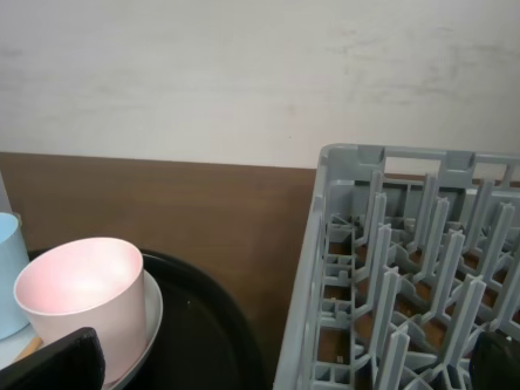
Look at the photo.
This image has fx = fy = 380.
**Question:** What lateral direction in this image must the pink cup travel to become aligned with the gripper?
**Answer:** right

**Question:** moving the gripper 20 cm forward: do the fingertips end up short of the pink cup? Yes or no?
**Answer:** No.

